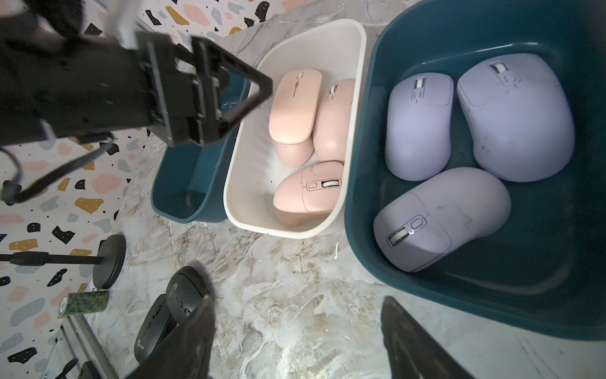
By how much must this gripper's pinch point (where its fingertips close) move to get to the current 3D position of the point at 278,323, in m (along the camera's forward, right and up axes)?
(0.158, -0.025, -0.100)

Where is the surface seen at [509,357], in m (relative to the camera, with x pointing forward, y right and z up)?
(0.155, 0.155, -0.115)

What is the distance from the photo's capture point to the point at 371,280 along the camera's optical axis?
21.5 cm

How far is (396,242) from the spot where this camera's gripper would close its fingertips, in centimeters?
12.4

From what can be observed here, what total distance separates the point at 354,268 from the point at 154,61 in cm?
23.3

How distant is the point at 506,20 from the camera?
0.189m

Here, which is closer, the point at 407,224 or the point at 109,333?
the point at 407,224

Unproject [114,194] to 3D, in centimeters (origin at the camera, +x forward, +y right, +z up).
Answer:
(61.1, -53.1, -1.7)

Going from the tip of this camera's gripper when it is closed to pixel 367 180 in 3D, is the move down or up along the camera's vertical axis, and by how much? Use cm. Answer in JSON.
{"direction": "up", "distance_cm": 5.7}

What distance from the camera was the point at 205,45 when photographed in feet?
0.436

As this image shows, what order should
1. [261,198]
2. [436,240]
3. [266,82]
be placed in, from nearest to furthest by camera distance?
[436,240] → [266,82] → [261,198]

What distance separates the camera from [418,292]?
140mm

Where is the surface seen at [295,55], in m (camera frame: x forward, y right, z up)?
(0.302, -0.004, 0.176)

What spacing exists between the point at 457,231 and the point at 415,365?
0.126 meters

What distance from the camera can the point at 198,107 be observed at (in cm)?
14.5

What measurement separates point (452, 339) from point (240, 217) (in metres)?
0.227

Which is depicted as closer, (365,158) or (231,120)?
(231,120)

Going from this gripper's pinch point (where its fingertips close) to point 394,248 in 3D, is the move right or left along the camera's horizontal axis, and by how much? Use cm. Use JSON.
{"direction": "right", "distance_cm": 8.4}

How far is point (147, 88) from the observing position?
0.137 m

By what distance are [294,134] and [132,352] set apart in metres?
0.459

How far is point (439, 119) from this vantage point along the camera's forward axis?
7.62 inches

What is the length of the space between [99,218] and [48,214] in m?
0.095

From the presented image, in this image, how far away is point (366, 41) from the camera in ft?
0.723

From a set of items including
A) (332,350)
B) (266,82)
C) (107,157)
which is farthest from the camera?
(107,157)

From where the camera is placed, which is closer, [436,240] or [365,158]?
[436,240]

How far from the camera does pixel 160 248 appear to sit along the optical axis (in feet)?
1.379

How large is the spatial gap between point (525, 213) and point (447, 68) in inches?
6.11
